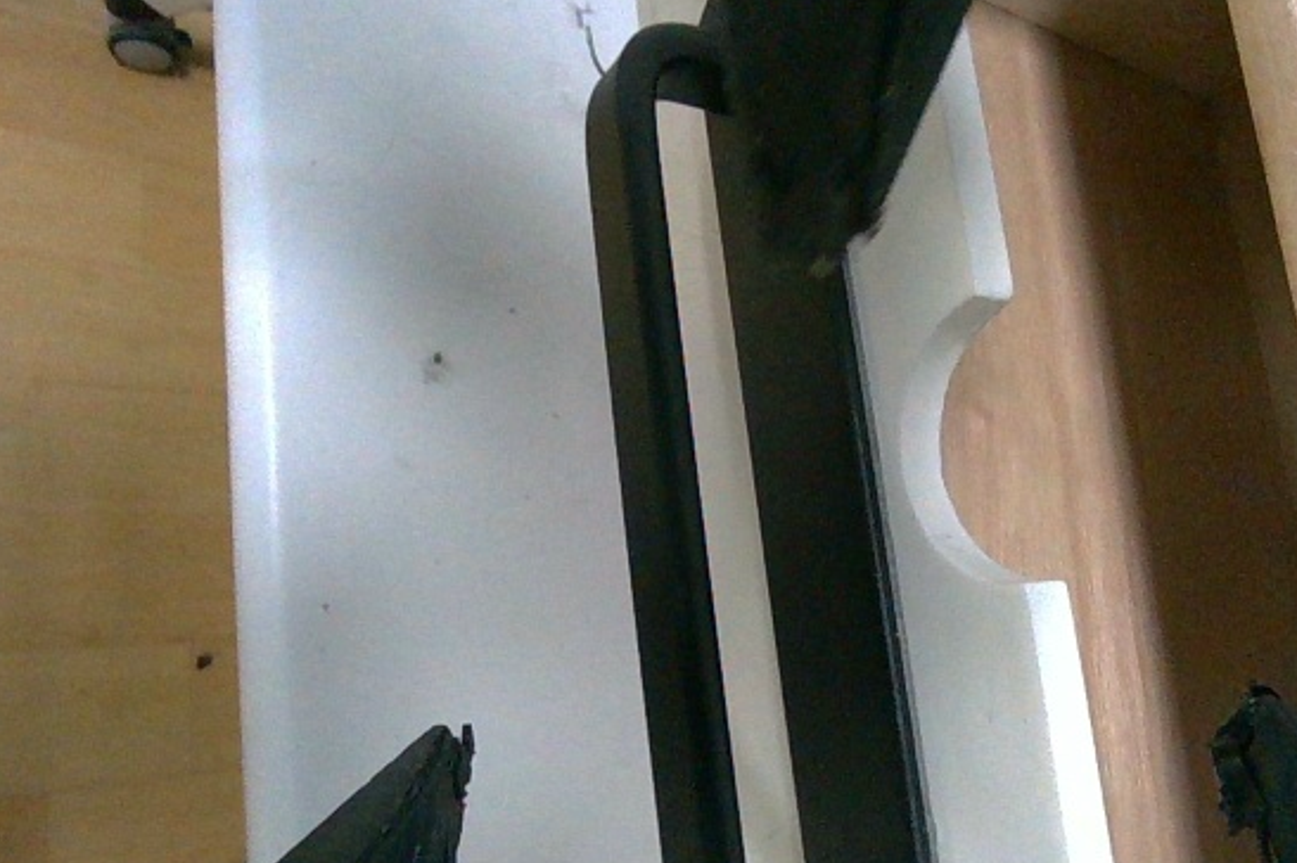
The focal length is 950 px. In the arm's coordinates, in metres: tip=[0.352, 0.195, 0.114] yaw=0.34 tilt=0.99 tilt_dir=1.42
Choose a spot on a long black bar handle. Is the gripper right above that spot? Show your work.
Long black bar handle: at (660, 582)
Going straight down, the gripper lands at: (326, 773)
Offset right in the image: about 0.003 m
Offset up in the image: about 0.023 m
Image right, in the arm's axes = (cos(yaw), sin(yaw)) = (cos(0.34), sin(0.34)) = (0.943, 0.333)
Image up, in the arm's axes = (-sin(yaw), cos(yaw)) = (-0.333, 0.943)
Move = offset right * image right + offset up * image up = 0.003 * (0.943, 0.333) + 0.023 * (-0.333, 0.943) = (-0.005, 0.023) m
Target = tip + move = (0.352, 0.195) + (-0.005, 0.023) = (0.347, 0.218) m
Distance to move = sqrt((-0.005)^2 + 0.023^2) = 0.024 m
Lined up (within 0.02 m)? 0.024 >= 0.02, so no
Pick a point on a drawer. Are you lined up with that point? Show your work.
Drawer: at (454, 413)
Going straight down, the gripper lands at: (326, 773)
Offset right in the image: about 0.022 m
Offset up in the image: about 0.109 m
Image right, in the arm's axes = (cos(yaw), sin(yaw)) = (cos(0.34), sin(0.34)) = (0.943, 0.333)
Image up, in the arm's axes = (-sin(yaw), cos(yaw)) = (-0.333, 0.943)
Move = offset right * image right + offset up * image up = 0.022 * (0.943, 0.333) + 0.109 * (-0.333, 0.943) = (-0.016, 0.110) m
Target = tip + move = (0.352, 0.195) + (-0.016, 0.110) = (0.336, 0.305) m
Distance to move = sqrt((-0.016)^2 + 0.110^2) = 0.111 m
Lined up (within 0.02 m)? 0.111 >= 0.02, so no
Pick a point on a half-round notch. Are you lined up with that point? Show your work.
Half-round notch: at (973, 446)
Going straight down, the gripper lands at: (326, 773)
Offset right in the image: about 0.102 m
Offset up in the image: about 0.076 m
Image right, in the arm's axes = (cos(yaw), sin(yaw)) = (cos(0.34), sin(0.34)) = (0.943, 0.333)
Image up, in the arm's axes = (-sin(yaw), cos(yaw)) = (-0.333, 0.943)
Move = offset right * image right + offset up * image up = 0.102 * (0.943, 0.333) + 0.076 * (-0.333, 0.943) = (0.071, 0.106) m
Target = tip + move = (0.352, 0.195) + (0.071, 0.106) = (0.423, 0.301) m
Distance to move = sqrt(0.071^2 + 0.106^2) = 0.128 m
Lined up (within 0.02 m)? 0.128 >= 0.02, so no
